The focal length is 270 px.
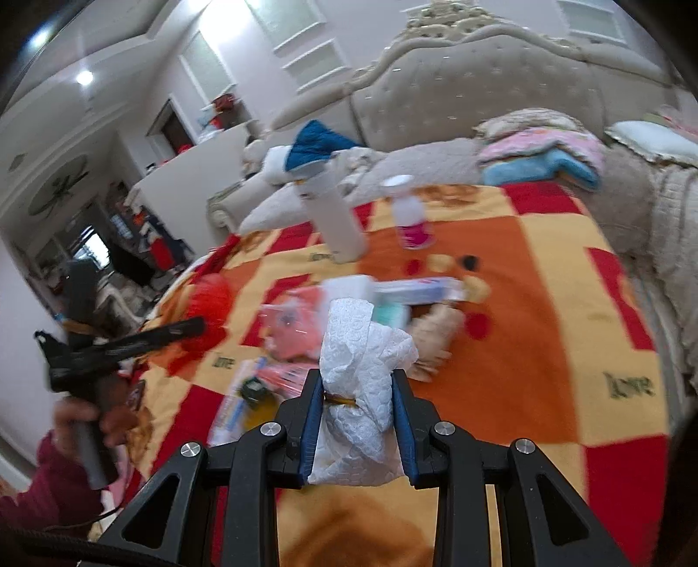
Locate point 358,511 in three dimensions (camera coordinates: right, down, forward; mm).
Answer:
(6, 160, 171)

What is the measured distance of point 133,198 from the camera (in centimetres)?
124.5

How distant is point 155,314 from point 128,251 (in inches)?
105.17

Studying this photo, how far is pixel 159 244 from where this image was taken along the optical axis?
136.8 cm

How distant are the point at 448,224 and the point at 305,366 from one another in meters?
0.31

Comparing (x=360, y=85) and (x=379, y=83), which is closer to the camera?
(x=379, y=83)

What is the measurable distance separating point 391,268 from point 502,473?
0.33 m

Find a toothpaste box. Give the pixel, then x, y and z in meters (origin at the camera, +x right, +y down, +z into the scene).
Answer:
[418,289], at (0.069, -0.021, 0.270)

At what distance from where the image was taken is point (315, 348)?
0.827 ft

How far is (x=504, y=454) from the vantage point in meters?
0.07

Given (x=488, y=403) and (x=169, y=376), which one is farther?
(x=169, y=376)

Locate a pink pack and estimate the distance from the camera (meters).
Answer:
(292, 327), 0.258 meters

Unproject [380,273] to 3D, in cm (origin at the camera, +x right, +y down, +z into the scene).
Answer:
(4.2, -5.2, 37.8)

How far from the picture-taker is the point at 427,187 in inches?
20.56

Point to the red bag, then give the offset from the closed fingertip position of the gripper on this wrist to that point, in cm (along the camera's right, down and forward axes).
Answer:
(211,299), offset (-14.4, -4.7, 12.2)

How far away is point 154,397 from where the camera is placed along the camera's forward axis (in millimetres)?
400

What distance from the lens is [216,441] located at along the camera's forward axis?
9.31 inches

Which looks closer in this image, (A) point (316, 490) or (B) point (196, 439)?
(A) point (316, 490)

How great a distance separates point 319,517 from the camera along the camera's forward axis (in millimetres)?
176

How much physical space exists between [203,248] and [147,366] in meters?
1.36
